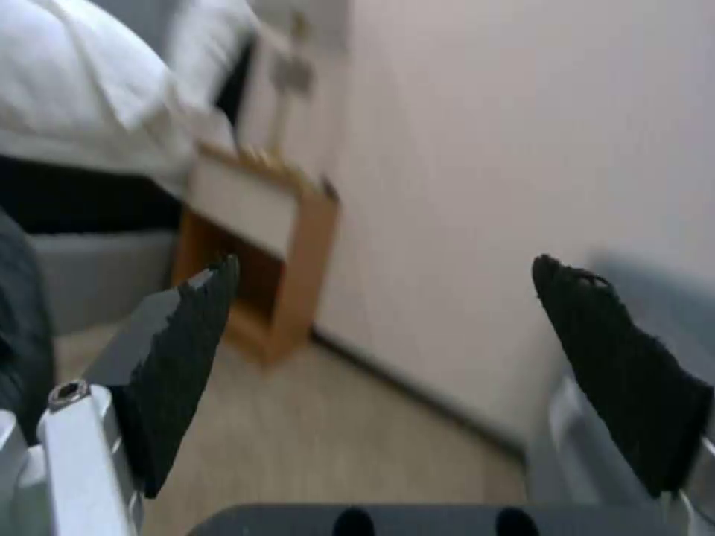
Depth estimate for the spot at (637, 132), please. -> Roughly 107.6 centimeters
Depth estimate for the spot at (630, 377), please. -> Roughly 8.6 centimeters
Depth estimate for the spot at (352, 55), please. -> Roughly 133.6 centimeters
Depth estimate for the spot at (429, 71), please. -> Roughly 125.6 centimeters
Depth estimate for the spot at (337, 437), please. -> Roughly 97.4 centimeters
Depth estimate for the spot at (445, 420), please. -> Roughly 129.1 centimeters
